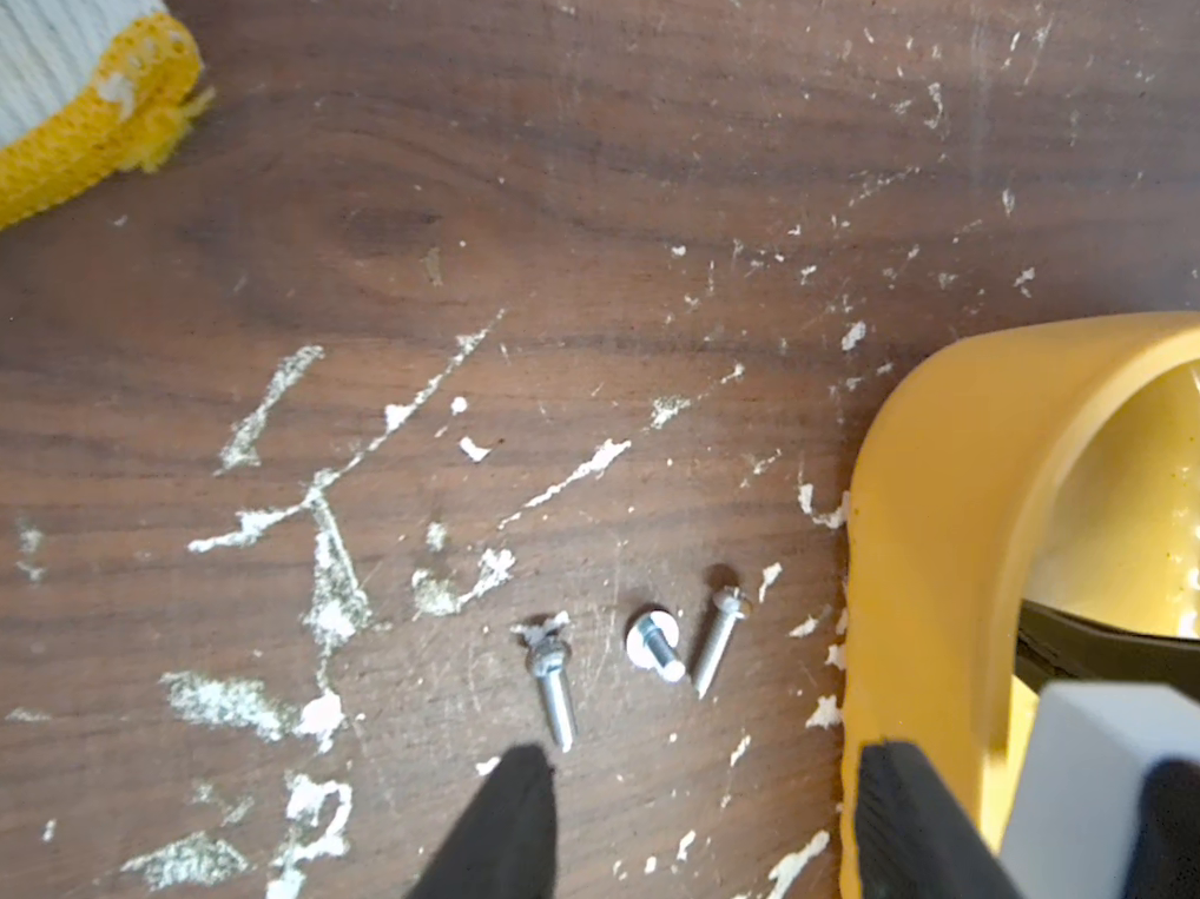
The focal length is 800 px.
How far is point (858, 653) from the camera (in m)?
0.188
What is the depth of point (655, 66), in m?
0.164
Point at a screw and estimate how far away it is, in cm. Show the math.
Location: (724, 597)
Edges: (704, 695), (733, 586)
Size in pixels = sqrt((733 - 704)^2 + (695 - 586)^2) = 113 px
Physical size: about 2.7 cm
Depth = focal length * physical size / size in pixels = 800 * 2.7 / 113 = 19.1 cm
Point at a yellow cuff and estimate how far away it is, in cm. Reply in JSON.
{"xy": [126, 121], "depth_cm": 12.2}
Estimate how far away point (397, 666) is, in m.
0.161
